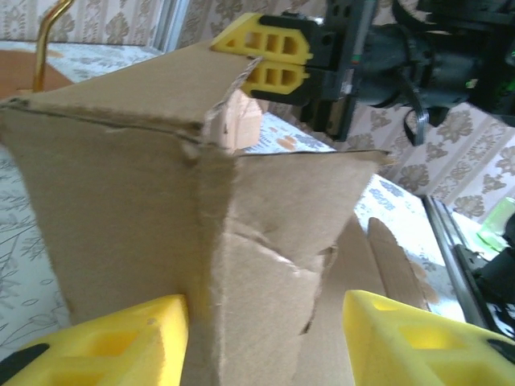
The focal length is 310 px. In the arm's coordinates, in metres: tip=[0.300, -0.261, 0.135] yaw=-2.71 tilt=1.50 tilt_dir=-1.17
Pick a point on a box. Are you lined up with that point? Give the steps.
Box: at (121, 185)
Going straight down, the gripper lands: below the picture
Offset right in the picture ≈ -0.049 m
Offset up in the picture ≈ 0.008 m
Picture right, in the arm's axes = (cos(yaw), sin(yaw)) = (cos(-2.71), sin(-2.71)) = (-0.908, -0.418)
Picture up, in the arm's axes = (-sin(yaw), cos(yaw)) = (0.418, -0.908)
Move = offset right × picture right + offset up × picture up = -0.049 × (-0.908, -0.418) + 0.008 × (0.418, -0.908) = (0.048, 0.013) m
Goal = tip + move = (0.300, -0.261) + (0.048, 0.013) = (0.348, -0.248) m
Length of the move = √(0.048² + 0.013²) = 0.050 m
Lined up (within 0.02 m)? 0.050 ≥ 0.02, so no
